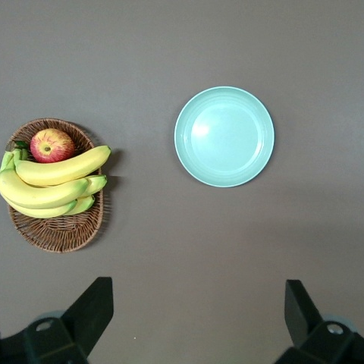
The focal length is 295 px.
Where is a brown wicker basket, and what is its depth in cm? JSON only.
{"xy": [60, 228], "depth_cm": 63.3}
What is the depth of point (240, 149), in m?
0.60
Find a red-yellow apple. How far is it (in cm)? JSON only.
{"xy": [52, 145], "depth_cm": 54.9}
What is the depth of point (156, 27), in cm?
58.0
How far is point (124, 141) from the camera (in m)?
0.61
